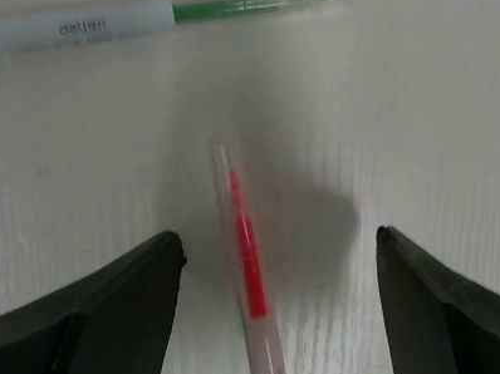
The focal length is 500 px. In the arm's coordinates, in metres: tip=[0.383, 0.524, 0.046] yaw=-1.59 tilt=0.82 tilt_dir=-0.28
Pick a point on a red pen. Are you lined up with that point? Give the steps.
Red pen: pixel (263, 341)
Going straight down, the gripper lands at: (272, 234)
Offset right in the image ≈ -0.003 m
Offset up in the image ≈ -0.036 m
Image right, in the arm's axes = (cos(yaw), sin(yaw)) = (cos(-1.59), sin(-1.59)) = (-0.019, -1.000)
Image up, in the arm's axes = (-sin(yaw), cos(yaw)) = (1.000, -0.019)
Move = offset right × image right + offset up × image up = -0.003 × (-0.019, -1.000) + (-0.036) × (1.000, -0.019) = (-0.036, 0.004) m
Goal = tip + move = (0.383, 0.524) + (-0.036, 0.004) = (0.347, 0.528) m
Distance to move = √((-0.036)² + 0.004²) = 0.036 m
Lined up (within 0.02 m)? 0.036 ≥ 0.02, so no
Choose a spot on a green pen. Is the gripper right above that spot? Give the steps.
Green pen: pixel (104, 21)
Going straight down, the gripper lands at: (272, 234)
Offset right in the image ≈ -0.047 m
Offset up in the image ≈ 0.063 m
Image right, in the arm's axes = (cos(yaw), sin(yaw)) = (cos(-1.59), sin(-1.59)) = (-0.019, -1.000)
Image up, in the arm's axes = (-sin(yaw), cos(yaw)) = (1.000, -0.019)
Move = offset right × image right + offset up × image up = -0.047 × (-0.019, -1.000) + 0.063 × (1.000, -0.019) = (0.064, 0.046) m
Goal = tip + move = (0.383, 0.524) + (0.064, 0.046) = (0.447, 0.570) m
Distance to move = √(0.064² + 0.046²) = 0.079 m
Lined up (within 0.02 m)? 0.079 ≥ 0.02, so no
